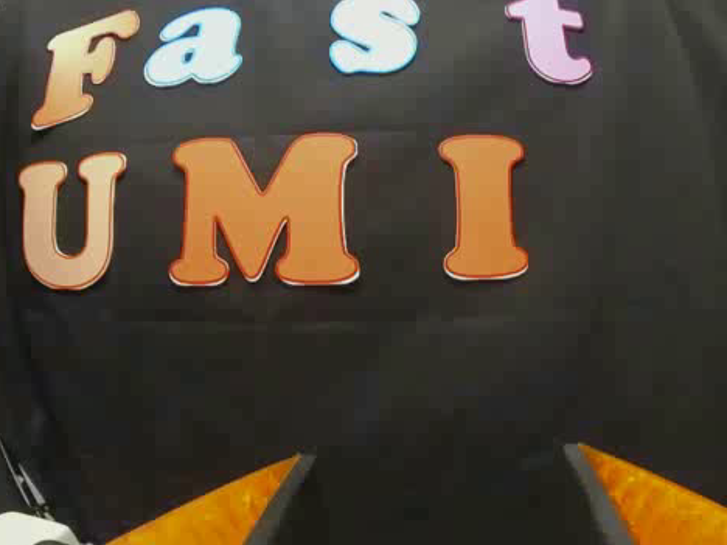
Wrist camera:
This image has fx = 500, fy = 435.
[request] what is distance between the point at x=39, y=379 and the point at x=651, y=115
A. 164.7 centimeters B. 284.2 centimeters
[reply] A
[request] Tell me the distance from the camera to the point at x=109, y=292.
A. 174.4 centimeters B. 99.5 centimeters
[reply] B
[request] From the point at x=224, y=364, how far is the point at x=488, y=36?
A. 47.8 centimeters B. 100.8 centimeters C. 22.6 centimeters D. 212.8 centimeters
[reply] B
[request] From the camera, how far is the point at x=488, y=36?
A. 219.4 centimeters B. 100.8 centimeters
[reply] B
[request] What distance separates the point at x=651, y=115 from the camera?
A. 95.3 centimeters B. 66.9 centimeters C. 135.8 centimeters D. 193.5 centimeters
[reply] A
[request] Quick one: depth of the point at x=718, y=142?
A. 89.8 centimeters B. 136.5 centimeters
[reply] A
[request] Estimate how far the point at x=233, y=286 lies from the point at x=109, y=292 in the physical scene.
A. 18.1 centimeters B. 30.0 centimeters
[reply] B
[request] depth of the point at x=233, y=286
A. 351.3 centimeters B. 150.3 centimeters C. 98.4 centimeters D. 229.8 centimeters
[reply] C
